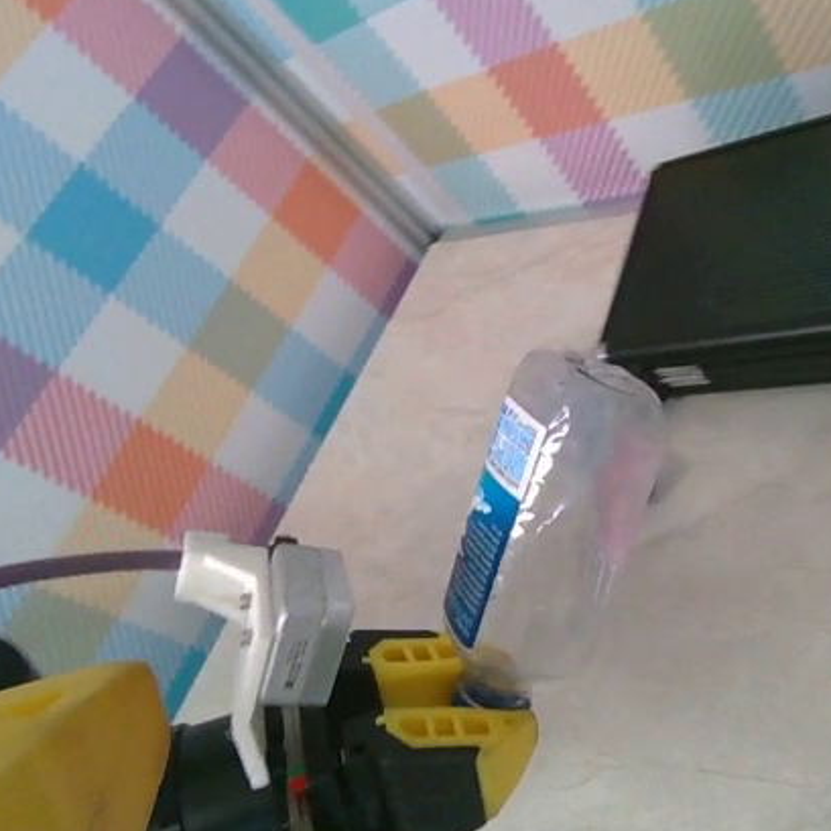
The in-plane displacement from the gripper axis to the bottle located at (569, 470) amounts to 1.4 cm right and 7.4 cm down.
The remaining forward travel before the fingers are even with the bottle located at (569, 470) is 17.4 cm.
